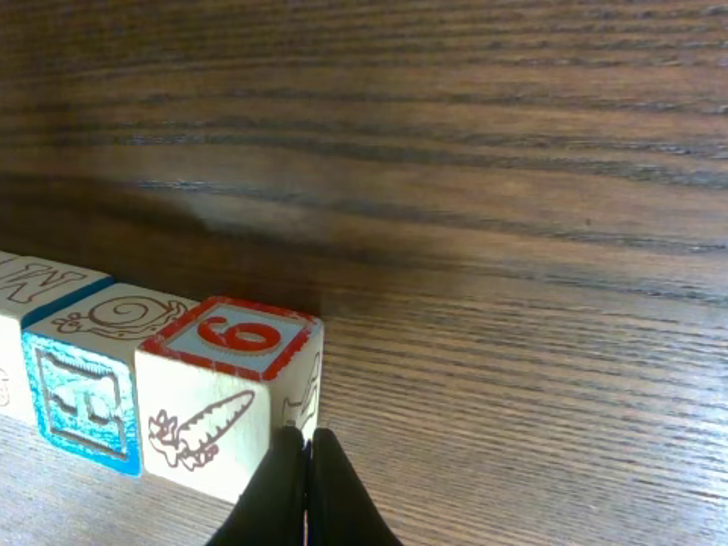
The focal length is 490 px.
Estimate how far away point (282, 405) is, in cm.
9.2
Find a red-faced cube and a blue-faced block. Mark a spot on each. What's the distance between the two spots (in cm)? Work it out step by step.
Red-faced cube: at (228, 366), depth ≈ 9.1 cm
Blue-faced block: at (81, 343), depth ≈ 10.1 cm
Gap across the image ≈ 3.2 cm
Depth gap = 10.1 − 9.1 = 1.0 cm
Total distance = √(gap across the image² + depth gap²) = √(3.2² + 1.0²) = 3.4 cm
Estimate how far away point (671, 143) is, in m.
0.078
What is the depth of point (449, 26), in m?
0.084
